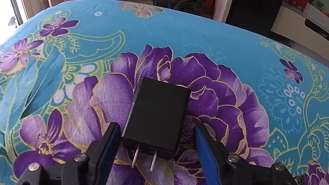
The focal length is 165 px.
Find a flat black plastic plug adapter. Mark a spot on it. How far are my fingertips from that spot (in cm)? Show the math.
Where the fingertips would meet: pixel (155, 125), depth ≈ 13.1 cm
Flat black plastic plug adapter: pixel (158, 115), depth ≈ 11.0 cm
Forward = object depth - fingertip depth = 11.0 - 13.1 = -2.1 cm
Right of the fingertips ≈ 0.2 cm
Down from the fingertips ≈ -1.2 cm
Total distance = sqrt(forward^2 + right^2 + down^2) = sqrt((-2.1)^2 + 0.2^2 + (-1.2)^2) = 2.4 cm
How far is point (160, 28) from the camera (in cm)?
22.3
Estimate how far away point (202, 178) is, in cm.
10.5
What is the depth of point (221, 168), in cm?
6.7
